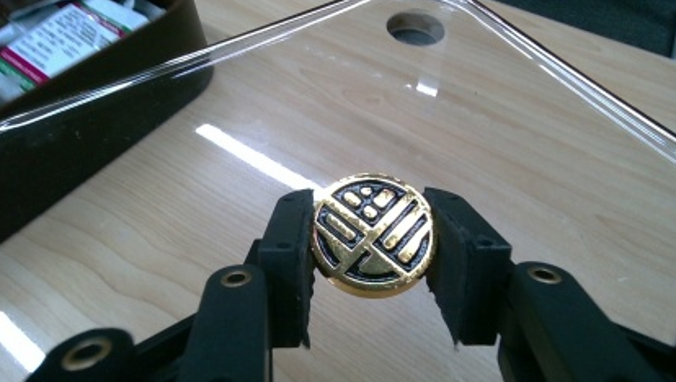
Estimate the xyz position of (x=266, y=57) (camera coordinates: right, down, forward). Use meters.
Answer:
(-0.056, -0.105, 0.278)

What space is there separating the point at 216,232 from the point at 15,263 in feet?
0.337

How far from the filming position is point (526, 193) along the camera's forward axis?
0.217 m

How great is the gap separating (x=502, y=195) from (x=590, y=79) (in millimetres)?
145

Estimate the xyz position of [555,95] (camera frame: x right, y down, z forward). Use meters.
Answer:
(0.164, -0.072, 0.266)

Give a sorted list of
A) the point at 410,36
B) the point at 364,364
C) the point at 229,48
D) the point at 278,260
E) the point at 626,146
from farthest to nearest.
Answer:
the point at 410,36
the point at 229,48
the point at 626,146
the point at 364,364
the point at 278,260

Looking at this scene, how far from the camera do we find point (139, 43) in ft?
0.635

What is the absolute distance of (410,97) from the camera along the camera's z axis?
0.259 meters

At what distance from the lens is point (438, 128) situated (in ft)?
0.798

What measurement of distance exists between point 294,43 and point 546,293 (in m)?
0.276

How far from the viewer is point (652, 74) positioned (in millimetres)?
281

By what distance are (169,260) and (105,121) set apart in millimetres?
88

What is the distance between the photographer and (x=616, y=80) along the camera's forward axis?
27.6 centimetres

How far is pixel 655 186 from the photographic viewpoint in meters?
0.223

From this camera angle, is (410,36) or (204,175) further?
(410,36)

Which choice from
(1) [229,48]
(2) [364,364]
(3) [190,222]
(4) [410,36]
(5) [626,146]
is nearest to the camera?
(2) [364,364]

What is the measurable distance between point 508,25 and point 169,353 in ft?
1.164

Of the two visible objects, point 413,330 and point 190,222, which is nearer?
point 413,330

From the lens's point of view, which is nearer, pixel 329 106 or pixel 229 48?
pixel 329 106

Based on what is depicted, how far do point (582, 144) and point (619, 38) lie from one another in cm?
166.5

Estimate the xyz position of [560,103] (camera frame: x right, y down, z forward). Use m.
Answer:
(0.165, -0.065, 0.261)

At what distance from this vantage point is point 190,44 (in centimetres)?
22.4

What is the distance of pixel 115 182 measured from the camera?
0.697 feet
